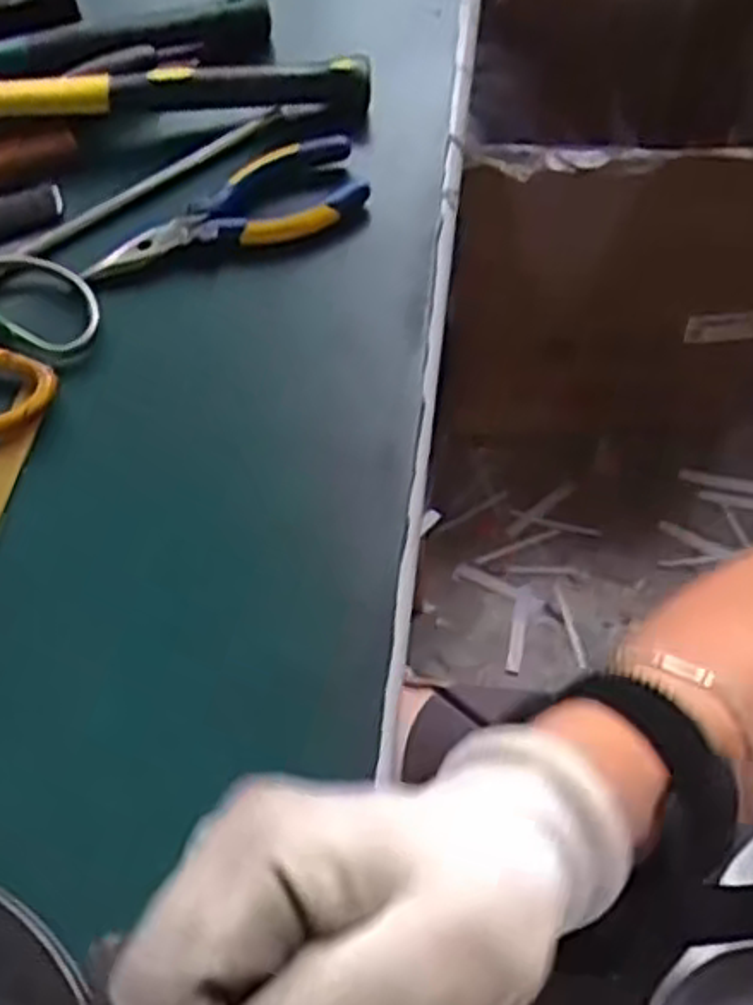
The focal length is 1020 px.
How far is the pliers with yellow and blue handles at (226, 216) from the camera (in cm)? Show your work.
Endpoints: (81, 274), (350, 155)
Actual size ~ 15.0 cm
Apparent size = sqrt((350 - 81)**2 + (274 - 155)**2) = 294 px
Depth = focal length * actual size / apparent size = 1020 * 15.0 / 294 = 52.0 cm
